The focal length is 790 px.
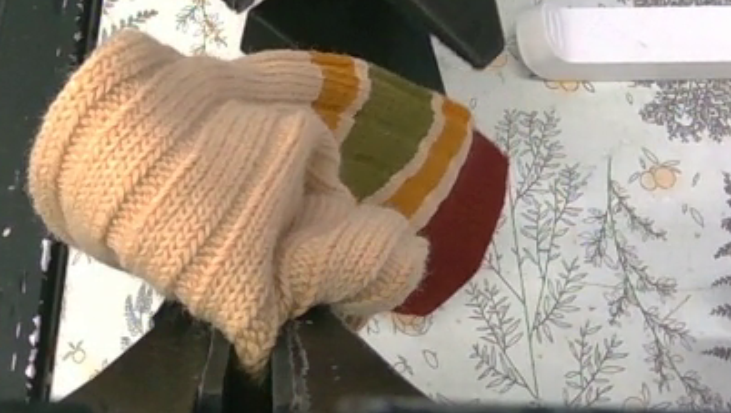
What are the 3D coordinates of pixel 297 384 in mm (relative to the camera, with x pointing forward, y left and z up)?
(84, 7, -19)

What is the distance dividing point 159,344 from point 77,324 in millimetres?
262

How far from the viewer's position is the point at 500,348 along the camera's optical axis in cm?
34.8

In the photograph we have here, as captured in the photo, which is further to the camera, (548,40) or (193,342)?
(548,40)

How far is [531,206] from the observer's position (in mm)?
368

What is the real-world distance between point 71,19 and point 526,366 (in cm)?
27.0

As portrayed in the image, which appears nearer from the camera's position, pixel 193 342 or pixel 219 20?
pixel 193 342

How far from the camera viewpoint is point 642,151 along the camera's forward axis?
1.249 ft

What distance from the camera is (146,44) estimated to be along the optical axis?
0.105 m

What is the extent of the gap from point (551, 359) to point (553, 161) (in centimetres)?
9.0

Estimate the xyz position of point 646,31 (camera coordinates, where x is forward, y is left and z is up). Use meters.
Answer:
(0.377, -0.127, 0.081)

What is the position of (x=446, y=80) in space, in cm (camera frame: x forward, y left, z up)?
(38.4, -3.8, 6.1)

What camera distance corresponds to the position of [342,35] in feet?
0.839

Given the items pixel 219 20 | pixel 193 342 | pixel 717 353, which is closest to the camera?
pixel 193 342

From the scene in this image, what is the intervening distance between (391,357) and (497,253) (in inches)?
2.59

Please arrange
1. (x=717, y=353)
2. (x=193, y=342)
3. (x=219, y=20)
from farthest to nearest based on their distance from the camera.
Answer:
(x=219, y=20), (x=717, y=353), (x=193, y=342)

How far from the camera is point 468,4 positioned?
8.46 inches

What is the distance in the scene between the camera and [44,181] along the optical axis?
3.90 inches

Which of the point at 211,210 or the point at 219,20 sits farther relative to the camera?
the point at 219,20

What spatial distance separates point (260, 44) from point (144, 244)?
6.73 inches

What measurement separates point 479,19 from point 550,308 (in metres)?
0.175

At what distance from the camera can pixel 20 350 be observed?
32.7cm

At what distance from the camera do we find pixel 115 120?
0.099m
